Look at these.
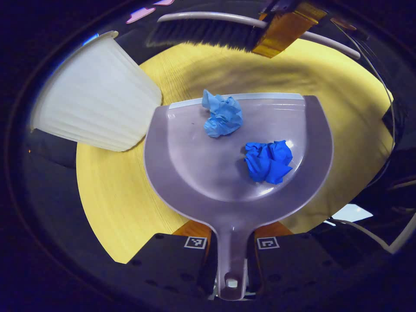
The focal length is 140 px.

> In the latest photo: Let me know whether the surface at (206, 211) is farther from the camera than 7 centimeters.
Yes
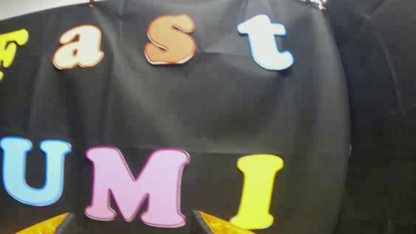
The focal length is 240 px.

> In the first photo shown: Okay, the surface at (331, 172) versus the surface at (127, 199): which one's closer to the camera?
Of the surface at (331, 172) and the surface at (127, 199), the lower depth value goes to the surface at (331, 172).
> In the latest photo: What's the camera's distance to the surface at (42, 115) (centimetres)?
The camera is separated from the surface at (42, 115) by 112 centimeters.
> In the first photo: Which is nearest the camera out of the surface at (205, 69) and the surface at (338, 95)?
Of the surface at (205, 69) and the surface at (338, 95), the shallower in depth is the surface at (338, 95).
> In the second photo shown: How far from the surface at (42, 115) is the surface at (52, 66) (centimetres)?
Taking depth into account, the surface at (52, 66) and the surface at (42, 115) are 37 centimeters apart.
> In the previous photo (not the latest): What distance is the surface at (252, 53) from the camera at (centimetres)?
The depth of the surface at (252, 53) is 23 centimeters.
